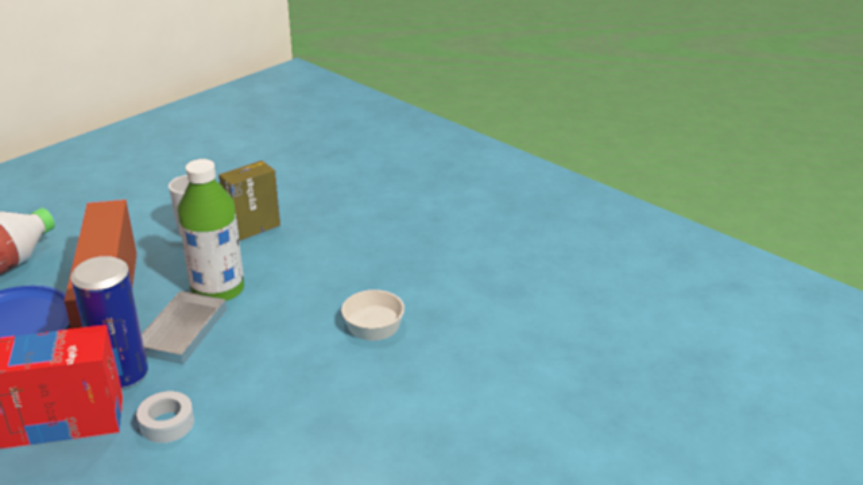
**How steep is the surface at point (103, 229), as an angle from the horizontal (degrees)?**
About 0°.

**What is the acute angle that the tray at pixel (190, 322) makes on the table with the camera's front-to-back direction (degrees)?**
About 16°.

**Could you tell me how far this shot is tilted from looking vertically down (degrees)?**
About 57°.

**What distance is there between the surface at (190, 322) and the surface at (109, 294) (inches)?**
About 6 inches.

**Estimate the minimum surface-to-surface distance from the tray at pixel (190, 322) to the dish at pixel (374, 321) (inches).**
About 5 inches.

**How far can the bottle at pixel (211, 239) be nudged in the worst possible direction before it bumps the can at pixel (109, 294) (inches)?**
About 4 inches.

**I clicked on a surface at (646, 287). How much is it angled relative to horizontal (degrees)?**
About 0°.

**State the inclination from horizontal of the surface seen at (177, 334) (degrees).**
About 0°.

